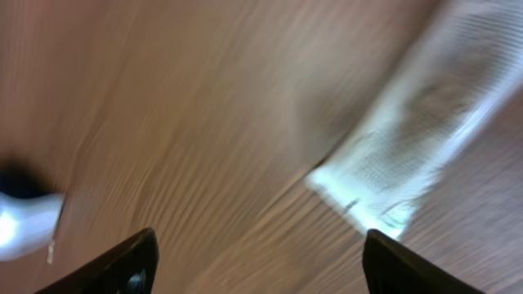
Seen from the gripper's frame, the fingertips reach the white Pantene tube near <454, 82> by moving twelve centimetres right, four centimetres up and ten centimetres forward.
